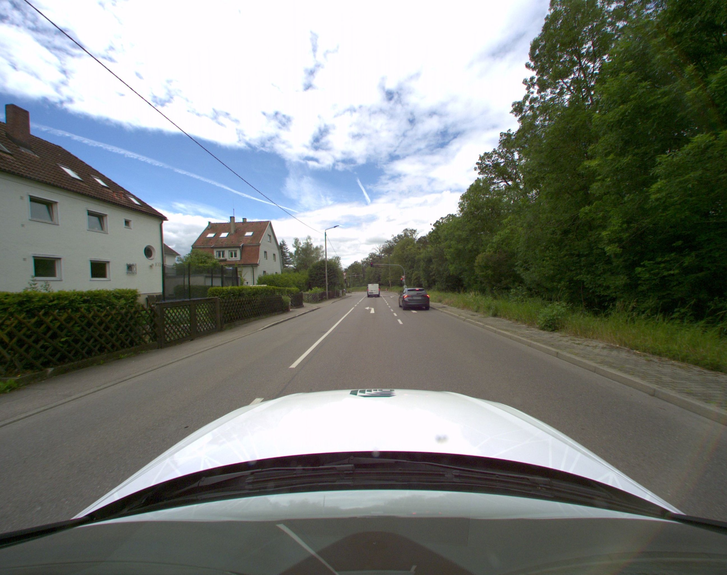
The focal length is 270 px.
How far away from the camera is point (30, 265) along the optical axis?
12.9 metres

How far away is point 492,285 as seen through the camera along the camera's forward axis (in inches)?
896

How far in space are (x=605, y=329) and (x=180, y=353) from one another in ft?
34.6

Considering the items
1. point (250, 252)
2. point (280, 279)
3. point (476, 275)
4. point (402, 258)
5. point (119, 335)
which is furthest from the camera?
point (402, 258)

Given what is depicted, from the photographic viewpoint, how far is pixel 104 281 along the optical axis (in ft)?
53.7

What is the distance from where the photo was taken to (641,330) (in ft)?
18.7

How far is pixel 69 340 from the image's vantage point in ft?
18.3

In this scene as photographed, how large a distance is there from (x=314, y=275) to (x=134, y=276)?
842 inches

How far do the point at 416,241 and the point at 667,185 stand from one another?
69.1 m

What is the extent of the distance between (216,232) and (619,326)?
151 ft

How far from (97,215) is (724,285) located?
91.9ft

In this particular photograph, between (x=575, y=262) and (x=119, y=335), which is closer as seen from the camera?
(x=119, y=335)

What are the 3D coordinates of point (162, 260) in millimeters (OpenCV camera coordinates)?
(-15805, -1924, 20873)

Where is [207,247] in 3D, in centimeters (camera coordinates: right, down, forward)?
(-2275, -529, 3843)

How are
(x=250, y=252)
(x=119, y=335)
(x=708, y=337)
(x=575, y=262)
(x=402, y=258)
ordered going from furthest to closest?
(x=402, y=258)
(x=250, y=252)
(x=575, y=262)
(x=119, y=335)
(x=708, y=337)

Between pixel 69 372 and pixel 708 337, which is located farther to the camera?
pixel 69 372

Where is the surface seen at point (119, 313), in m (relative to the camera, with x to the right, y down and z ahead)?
(-5.99, 0.66, 6.55)

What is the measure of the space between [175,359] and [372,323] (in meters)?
6.86

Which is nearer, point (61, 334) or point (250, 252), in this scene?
point (61, 334)

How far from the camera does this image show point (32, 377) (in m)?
4.82

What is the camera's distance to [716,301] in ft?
24.2

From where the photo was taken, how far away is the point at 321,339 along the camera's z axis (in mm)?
8210

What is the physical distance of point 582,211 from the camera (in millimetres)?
9000
